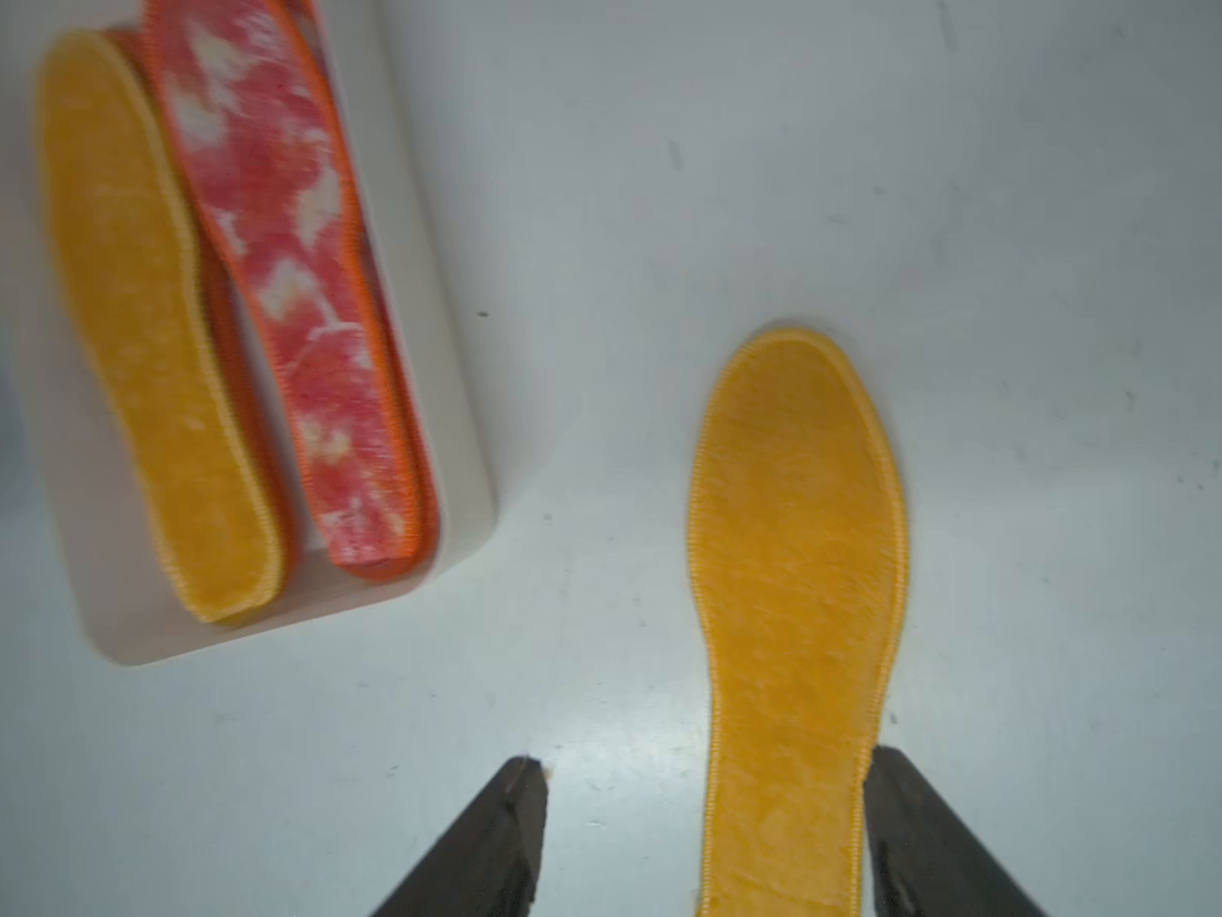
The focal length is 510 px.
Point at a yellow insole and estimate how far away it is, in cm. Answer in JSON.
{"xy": [796, 533], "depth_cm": 18.5}
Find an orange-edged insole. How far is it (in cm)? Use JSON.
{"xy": [241, 87], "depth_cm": 20.5}
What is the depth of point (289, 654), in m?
0.247
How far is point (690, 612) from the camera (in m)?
0.200
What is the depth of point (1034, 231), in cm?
16.9
